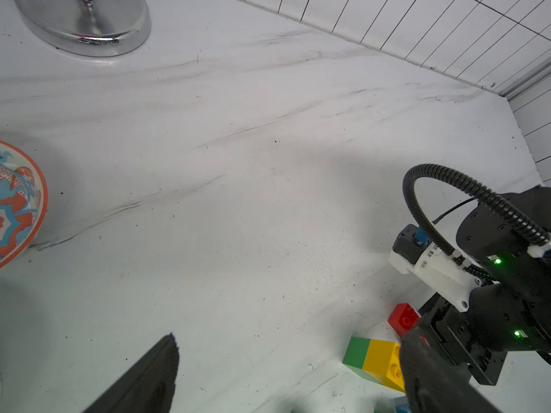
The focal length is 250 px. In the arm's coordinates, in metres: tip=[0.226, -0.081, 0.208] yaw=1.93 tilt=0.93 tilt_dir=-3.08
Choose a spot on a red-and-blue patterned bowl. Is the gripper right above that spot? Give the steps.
Red-and-blue patterned bowl: at (0, 223)
Where the gripper would land: (211, 327)
Gap right in the image ≈ -0.196 m
Gap up in the image ≈ 0.082 m
Image right, in the arm's axes = (cos(yaw), sin(yaw)) = (cos(1.93), sin(1.93)) = (-0.352, 0.936)
Image up, in the arm's axes = (-sin(yaw), cos(yaw)) = (-0.936, -0.352)
Move = gap right * image right + gap up * image up = -0.196 * (-0.352, 0.936) + 0.082 * (-0.936, -0.352) = (-0.008, -0.212) m
Target = tip + move = (0.226, -0.081) + (-0.008, -0.212) = (0.218, -0.293) m
Distance to move = sqrt((-0.008)^2 + (-0.212)^2) = 0.212 m
Lined up (within 0.02 m)? 0.212 >= 0.02, so no
